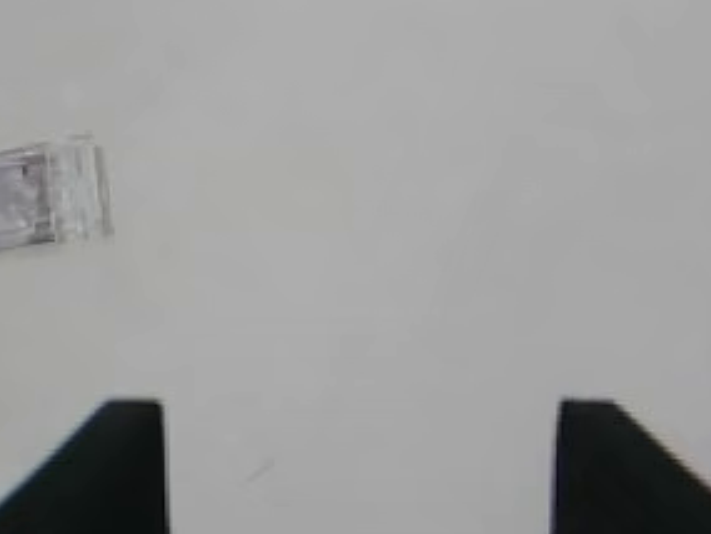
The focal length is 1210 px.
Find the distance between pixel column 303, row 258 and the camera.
~39.0 cm.
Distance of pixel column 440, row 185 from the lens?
~40.7 cm.
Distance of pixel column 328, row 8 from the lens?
~45.5 cm.
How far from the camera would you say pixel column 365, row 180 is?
~40.7 cm.
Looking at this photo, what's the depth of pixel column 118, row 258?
~39.0 cm.
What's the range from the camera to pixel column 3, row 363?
~36.8 cm.
